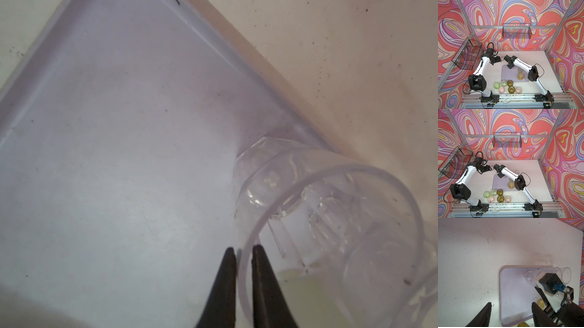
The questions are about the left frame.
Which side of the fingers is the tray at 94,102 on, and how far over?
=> My estimate is 9.3 centimeters left.
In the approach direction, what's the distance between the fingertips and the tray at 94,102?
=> 7.4 centimeters forward.
